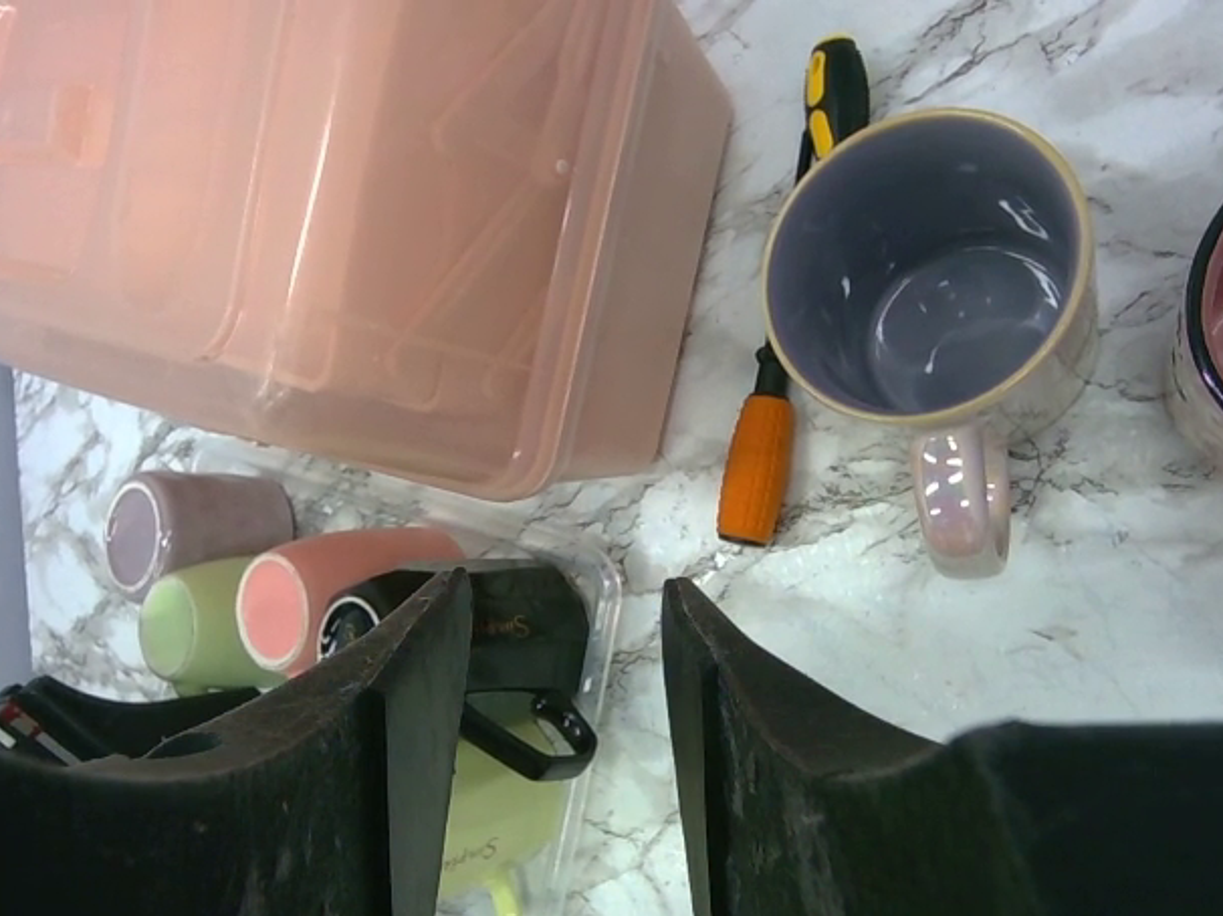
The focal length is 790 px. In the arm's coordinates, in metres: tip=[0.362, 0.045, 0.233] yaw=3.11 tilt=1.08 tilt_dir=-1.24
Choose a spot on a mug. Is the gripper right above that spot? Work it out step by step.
Mug: at (931, 301)
Going straight down, the gripper lands at: (874, 577)
Offset right in the image ≈ 0.031 m
Offset up in the image ≈ 0.107 m
Image right, in the arm's axes = (cos(yaw), sin(yaw)) = (cos(3.11), sin(3.11)) = (-1.000, 0.032)
Image up, in the arm's axes = (-sin(yaw), cos(yaw)) = (-0.032, -1.000)
Move = offset right × image right + offset up × image up = 0.031 × (-1.000, 0.032) + 0.107 × (-0.032, -1.000) = (-0.034, -0.106) m
New position = tip + move = (0.362, 0.045) + (-0.034, -0.106) = (0.328, -0.061) m
Length of the move = √((-0.034)² + (-0.106)²) = 0.111 m
Lined up (within 0.02 m)? 0.111 ≥ 0.02, so no
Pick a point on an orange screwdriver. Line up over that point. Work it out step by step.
Orange screwdriver: at (759, 463)
Going straight down, the gripper lands at: (874, 577)
Offset right in the image ≈ -0.039 m
Offset up in the image ≈ 0.048 m
Image right, in the arm's axes = (cos(yaw), sin(yaw)) = (cos(3.11), sin(3.11)) = (-1.000, 0.032)
Image up, in the arm's axes = (-sin(yaw), cos(yaw)) = (-0.032, -1.000)
Move = offset right × image right + offset up × image up = -0.039 × (-1.000, 0.032) + 0.048 × (-0.032, -1.000) = (0.037, -0.049) m
New position = tip + move = (0.362, 0.045) + (0.037, -0.049) = (0.399, -0.004) m
Length of the move = √(0.037² + (-0.049)²) = 0.061 m
Lined up before moving (within 0.02 m)? 0.061 ≥ 0.02, so no
